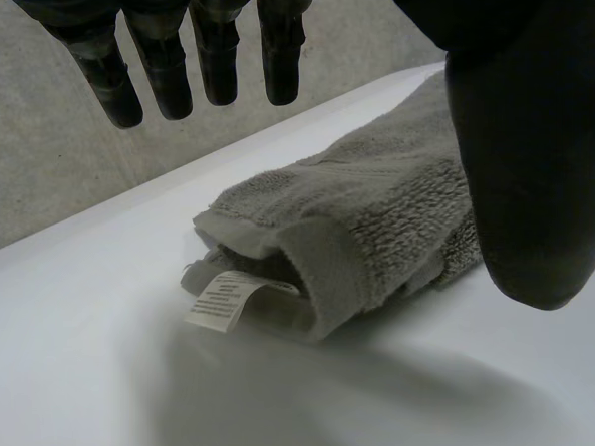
**Question:** Please tell me the depth of the point at (35, 33) as seen from the camera.
**Answer:** 54.2 centimeters

**Question:** Please tell me the depth of the point at (313, 28) as seen from the camera.
**Answer:** 80.0 centimeters

**Question:** Please tell me the depth of the point at (6, 168) as seen from the camera.
**Answer:** 54.5 centimeters

